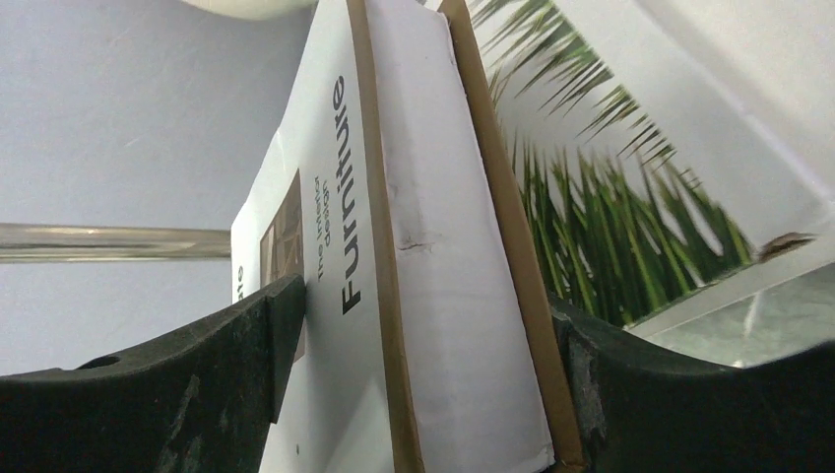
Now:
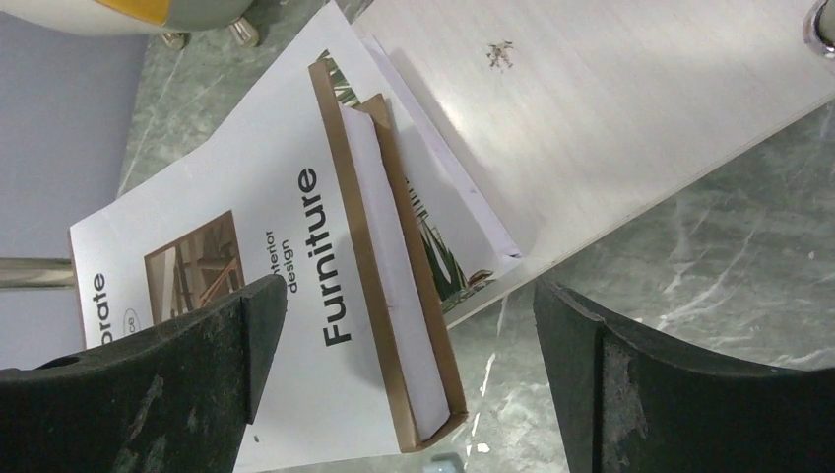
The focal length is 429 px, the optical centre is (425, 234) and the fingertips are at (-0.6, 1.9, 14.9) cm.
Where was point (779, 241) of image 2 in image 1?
out of view
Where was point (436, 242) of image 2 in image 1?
[691, 193]
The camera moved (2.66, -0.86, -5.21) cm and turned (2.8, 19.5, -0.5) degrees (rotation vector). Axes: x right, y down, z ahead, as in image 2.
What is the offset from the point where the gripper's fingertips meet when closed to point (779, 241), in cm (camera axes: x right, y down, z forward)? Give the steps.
In image 1: out of view, so can't triangulate
Depth ≈ 21.9 cm
Right of the camera ≈ 18.4 cm
Down from the camera ≈ 0.4 cm
Offset = (right, down, depth) − fingertips = (18.4, 0.4, 21.9) − (-0.6, 1.9, 14.9) = (19.0, -1.5, 7.0) cm
Is that point where the fingertips would close? no
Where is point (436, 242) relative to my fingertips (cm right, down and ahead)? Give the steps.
In image 1: (691, 193)
Lens distortion: small
Corrected for the turn = (691, 193) rotated by (-2.8, -19.5, 0.5) degrees = (518, 220)
Shift in x = 518 − 436 = 82 px
Pixels from centre = 518 − 425 = 93 px
Depth = (focal length × move right − pixels from centre × move ahead) / shift = (429 × 2.66 − 93 × (-5.21)) / 82 = (1141.14 − (-484.53)) / 82 = 1625.67 / 82 = 19.8 cm
Right of the camera = (x − centre x) × depth / focal length = (436 − 425) × 19.8 / 429 = 0.5 cm
Down from the camera = (y − centre y) × depth / focal length = (242 − 234) × 19.8 / 429 = 0.4 cm
Offset = (right, down, depth) − fingertips = (0.5, 0.4, 19.8) − (-0.6, 1.9, 14.9) = (1.1, -1.5, 4.9) cm
Is that point where the fingertips would close? no
